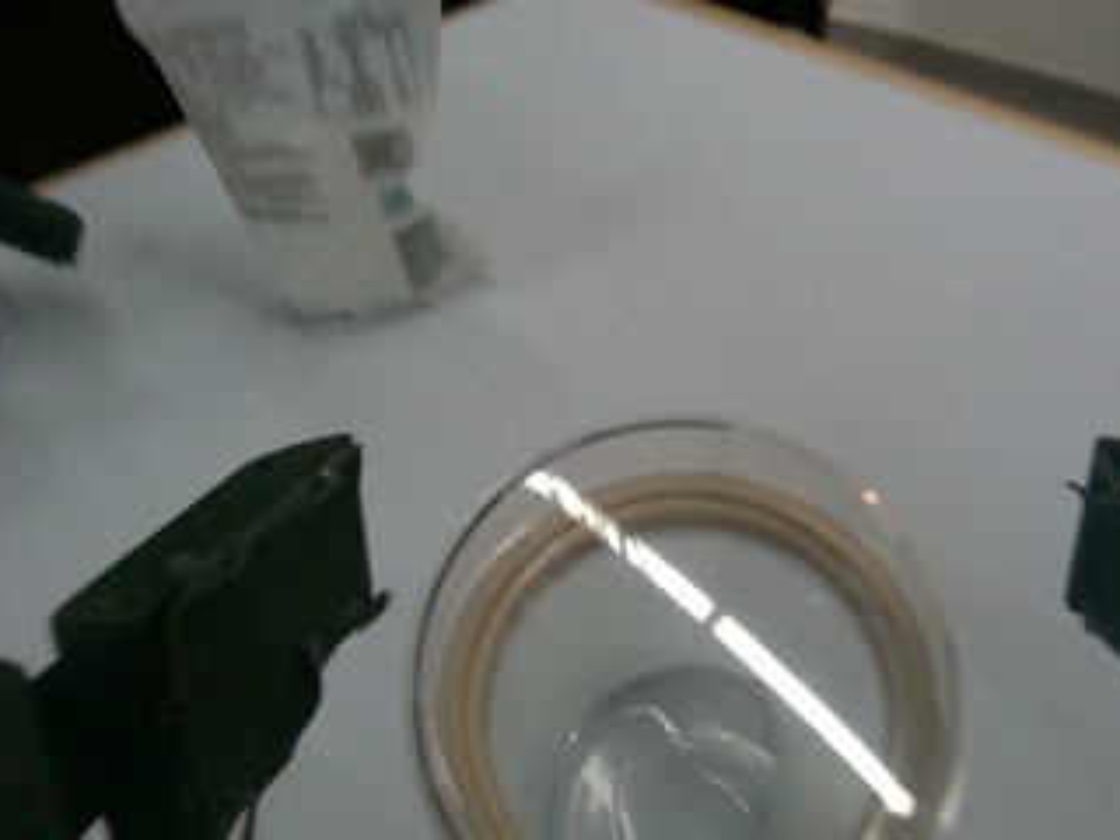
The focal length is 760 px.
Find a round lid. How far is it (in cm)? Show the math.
Position in the image: (684, 680)
Opposite edges: (425, 631), (946, 631)
Size in pixels = 946 − 425 = 521 px
True size ≈ 15.0 cm
Distance from the camera = focal length × true size / size in pixels = 760 × 15.0 / 521 = 21.9 cm
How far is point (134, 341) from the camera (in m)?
0.31
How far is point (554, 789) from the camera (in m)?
0.19
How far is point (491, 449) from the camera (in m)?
0.27
